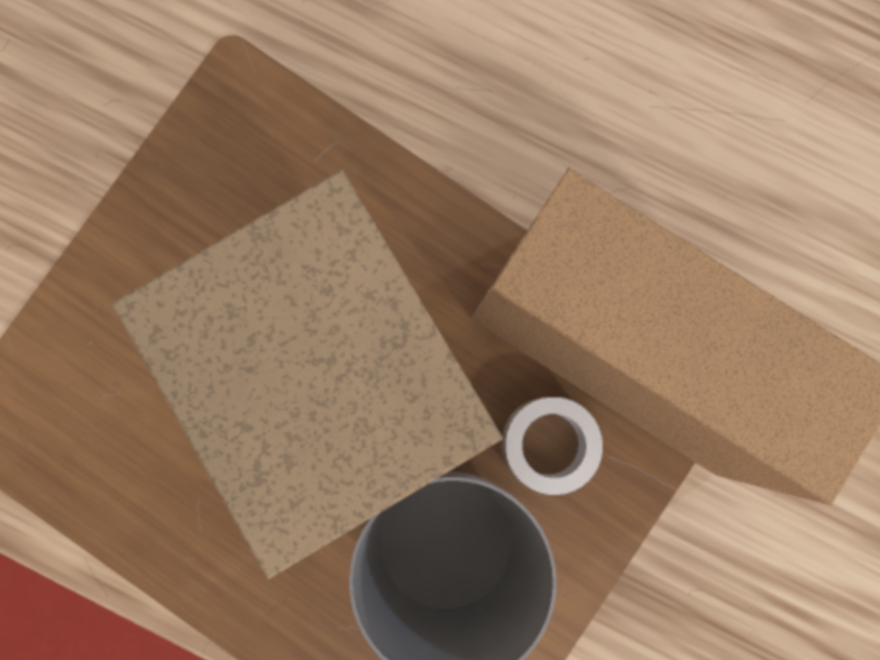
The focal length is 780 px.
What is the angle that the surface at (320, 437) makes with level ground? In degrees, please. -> 0°.
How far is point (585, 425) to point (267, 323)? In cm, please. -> 21.4 centimeters.
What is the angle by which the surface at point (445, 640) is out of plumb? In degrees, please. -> 5°.
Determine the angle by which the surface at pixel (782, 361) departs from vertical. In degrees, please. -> 90°.
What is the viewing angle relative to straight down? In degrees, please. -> 5°.
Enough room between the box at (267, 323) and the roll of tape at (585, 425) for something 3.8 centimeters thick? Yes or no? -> No.
